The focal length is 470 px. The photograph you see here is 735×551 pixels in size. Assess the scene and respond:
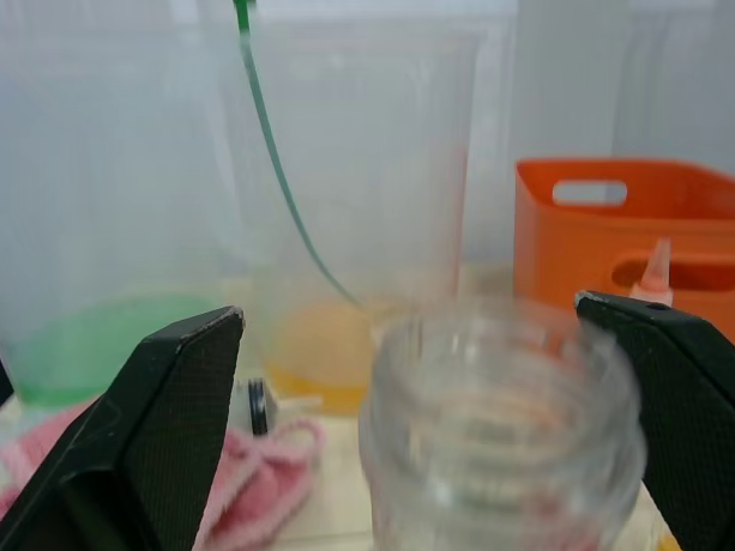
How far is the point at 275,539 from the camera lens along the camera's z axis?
262 mm

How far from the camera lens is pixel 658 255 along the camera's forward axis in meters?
0.275

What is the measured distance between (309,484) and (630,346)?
25.7 cm

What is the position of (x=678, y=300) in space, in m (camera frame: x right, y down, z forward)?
(0.196, 0.015, 0.295)

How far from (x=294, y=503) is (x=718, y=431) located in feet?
0.840

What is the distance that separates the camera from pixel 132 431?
5.8 cm

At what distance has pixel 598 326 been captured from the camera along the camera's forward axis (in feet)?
0.302

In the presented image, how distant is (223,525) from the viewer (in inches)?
9.52

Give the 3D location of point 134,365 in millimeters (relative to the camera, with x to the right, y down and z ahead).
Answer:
(-34, 13, 68)

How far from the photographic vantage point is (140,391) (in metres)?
0.063

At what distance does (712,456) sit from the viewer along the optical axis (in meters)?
0.064

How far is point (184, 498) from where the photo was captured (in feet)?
0.224

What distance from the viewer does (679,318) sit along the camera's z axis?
0.249ft

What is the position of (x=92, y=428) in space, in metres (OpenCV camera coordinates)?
(-0.034, 0.019, 0.058)
